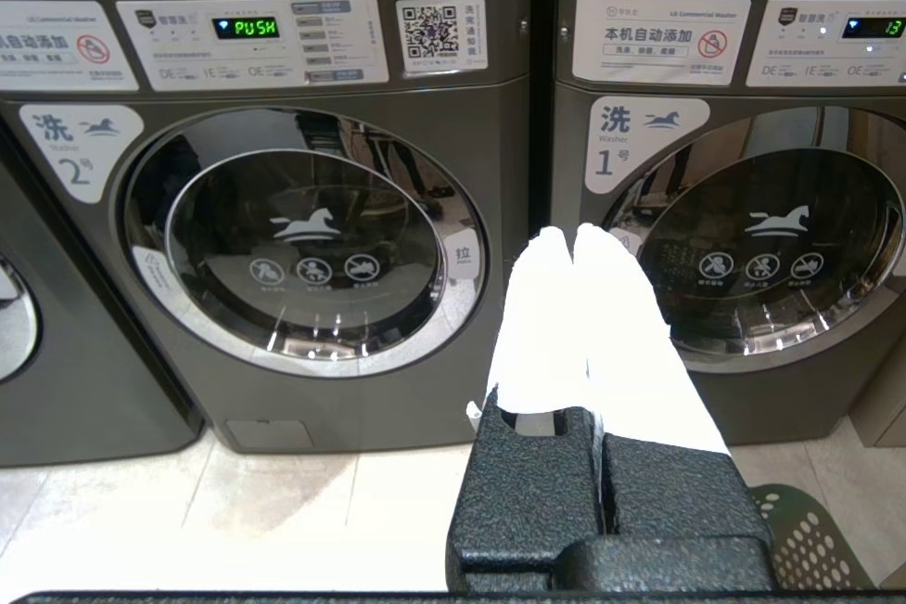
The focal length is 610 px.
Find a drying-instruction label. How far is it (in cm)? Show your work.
Position in the image: (653, 39)
Endpoints: (574, 35), (741, 42)
Size in the image = sqrt((741 - 574)^2 + (42 - 35)^2) = 167 px
Physical size ≈ 19.3 cm
Depth = focal length * physical size / size in the image = 610 * 19.3 / 167 = 70.5 cm
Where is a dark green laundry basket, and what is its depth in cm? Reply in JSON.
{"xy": [813, 559], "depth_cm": 92.6}
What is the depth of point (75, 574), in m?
1.15
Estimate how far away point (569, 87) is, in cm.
75.8
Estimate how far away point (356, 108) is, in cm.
76.2
